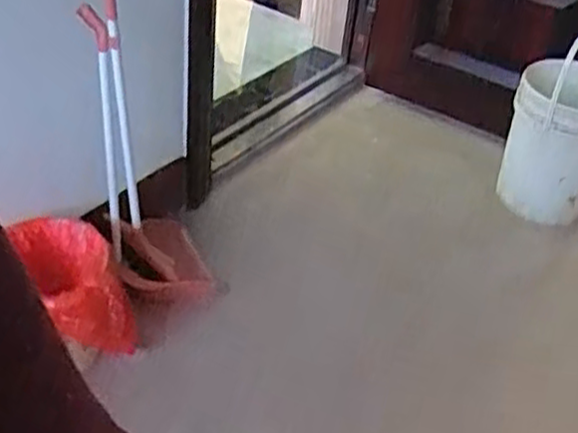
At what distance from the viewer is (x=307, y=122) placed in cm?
246.7

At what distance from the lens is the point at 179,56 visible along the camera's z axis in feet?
6.144

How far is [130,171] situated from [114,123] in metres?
0.126

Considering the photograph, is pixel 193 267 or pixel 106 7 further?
pixel 193 267

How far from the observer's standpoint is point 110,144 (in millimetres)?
1646

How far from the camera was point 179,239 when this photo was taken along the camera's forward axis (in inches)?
74.89

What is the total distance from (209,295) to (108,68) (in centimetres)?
60.8

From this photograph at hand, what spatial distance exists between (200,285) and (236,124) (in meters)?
0.596

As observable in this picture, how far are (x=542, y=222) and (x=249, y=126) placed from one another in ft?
3.035

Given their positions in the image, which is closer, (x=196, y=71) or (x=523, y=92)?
(x=196, y=71)

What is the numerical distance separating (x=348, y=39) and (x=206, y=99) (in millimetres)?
1020

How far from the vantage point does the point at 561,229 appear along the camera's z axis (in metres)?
2.270

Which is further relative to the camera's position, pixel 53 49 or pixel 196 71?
pixel 196 71

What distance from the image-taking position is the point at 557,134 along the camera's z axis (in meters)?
2.122

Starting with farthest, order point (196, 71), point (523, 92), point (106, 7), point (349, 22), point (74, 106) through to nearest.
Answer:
point (349, 22) > point (523, 92) > point (196, 71) > point (74, 106) > point (106, 7)

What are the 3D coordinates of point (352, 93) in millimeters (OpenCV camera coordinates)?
(206, -402, 2486)

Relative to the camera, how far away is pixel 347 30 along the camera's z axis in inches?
106.37

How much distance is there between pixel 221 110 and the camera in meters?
2.339

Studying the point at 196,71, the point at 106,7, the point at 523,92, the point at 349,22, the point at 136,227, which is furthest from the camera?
the point at 349,22

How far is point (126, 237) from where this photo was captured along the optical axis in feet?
5.771

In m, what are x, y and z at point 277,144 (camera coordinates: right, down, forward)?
(-0.037, -0.234, 2.455)

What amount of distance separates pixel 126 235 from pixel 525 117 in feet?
3.829

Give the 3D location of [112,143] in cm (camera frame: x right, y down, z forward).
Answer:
(-38.7, -16.0, 164.6)
